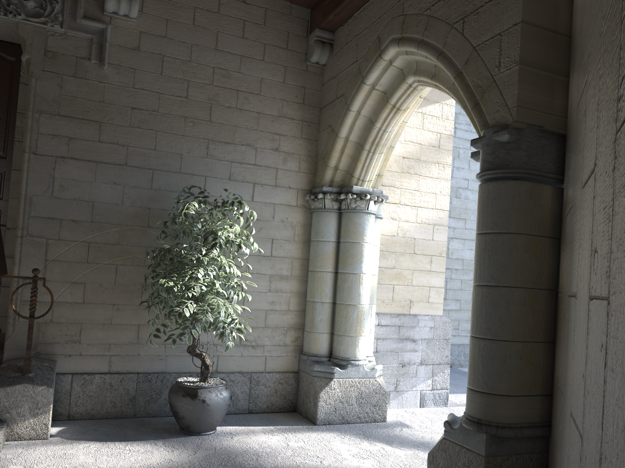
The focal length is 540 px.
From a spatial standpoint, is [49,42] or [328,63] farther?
[328,63]

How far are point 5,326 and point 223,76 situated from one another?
2.34 meters

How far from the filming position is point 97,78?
143 inches

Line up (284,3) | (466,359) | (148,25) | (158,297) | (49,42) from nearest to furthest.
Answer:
(158,297), (49,42), (148,25), (284,3), (466,359)

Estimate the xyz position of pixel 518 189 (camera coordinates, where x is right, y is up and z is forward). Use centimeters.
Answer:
(89, 30, 234)

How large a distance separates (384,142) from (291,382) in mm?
1931

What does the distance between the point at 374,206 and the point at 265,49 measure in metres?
1.46

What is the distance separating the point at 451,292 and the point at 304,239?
11.7 feet

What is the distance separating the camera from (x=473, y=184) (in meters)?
7.34

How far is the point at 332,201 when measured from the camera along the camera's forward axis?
13.4 feet

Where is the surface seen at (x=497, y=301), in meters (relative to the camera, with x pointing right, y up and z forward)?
(0.80, -0.18, 2.33)

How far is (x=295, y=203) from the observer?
165 inches

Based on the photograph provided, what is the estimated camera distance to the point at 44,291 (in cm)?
349

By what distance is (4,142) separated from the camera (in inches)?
175

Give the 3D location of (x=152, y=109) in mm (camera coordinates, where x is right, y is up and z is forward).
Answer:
(-1113, 1042, 3770)

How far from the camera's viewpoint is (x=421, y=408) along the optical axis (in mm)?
4590

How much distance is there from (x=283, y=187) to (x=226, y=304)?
1137mm

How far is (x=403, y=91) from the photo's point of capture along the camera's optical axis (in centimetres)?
353

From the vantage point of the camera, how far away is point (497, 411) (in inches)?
90.8

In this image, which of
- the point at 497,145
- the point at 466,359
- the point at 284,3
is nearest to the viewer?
the point at 497,145

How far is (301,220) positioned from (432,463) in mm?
2166

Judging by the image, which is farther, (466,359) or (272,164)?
(466,359)
